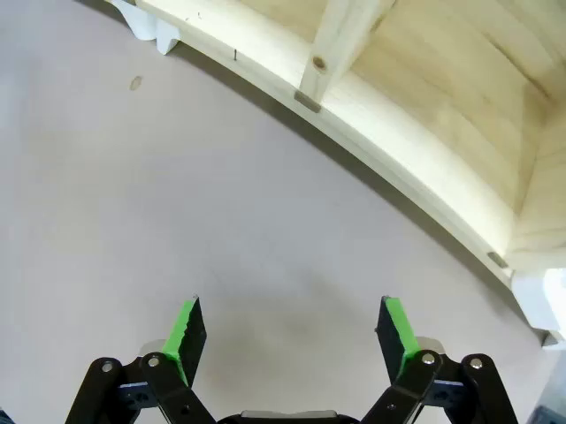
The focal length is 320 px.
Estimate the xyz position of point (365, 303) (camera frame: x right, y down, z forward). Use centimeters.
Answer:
(6.9, 7.1, 25.8)

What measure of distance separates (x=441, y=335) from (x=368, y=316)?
0.081 meters

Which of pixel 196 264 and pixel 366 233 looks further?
pixel 366 233

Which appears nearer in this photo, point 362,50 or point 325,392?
point 362,50

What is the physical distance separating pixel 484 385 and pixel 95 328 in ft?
0.879

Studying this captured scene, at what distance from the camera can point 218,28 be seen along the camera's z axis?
20.6cm

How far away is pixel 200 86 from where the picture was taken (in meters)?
0.269

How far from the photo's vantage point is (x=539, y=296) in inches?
7.54

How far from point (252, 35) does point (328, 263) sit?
0.616ft

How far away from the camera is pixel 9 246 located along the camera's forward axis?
0.732 ft

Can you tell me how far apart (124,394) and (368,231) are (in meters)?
0.226

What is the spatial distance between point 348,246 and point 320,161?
0.076m

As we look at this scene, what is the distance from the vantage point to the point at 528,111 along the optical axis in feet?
0.756

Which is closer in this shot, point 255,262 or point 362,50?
point 362,50

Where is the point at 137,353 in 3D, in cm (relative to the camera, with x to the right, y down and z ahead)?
(-11.9, 11.0, 22.7)

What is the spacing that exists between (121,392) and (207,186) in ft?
0.630

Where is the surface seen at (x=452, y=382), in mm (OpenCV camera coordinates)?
(54, 52, 84)

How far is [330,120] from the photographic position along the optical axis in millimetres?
216

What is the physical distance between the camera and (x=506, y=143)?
222 millimetres

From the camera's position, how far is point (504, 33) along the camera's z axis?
209 mm

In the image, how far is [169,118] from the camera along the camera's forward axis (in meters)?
0.261
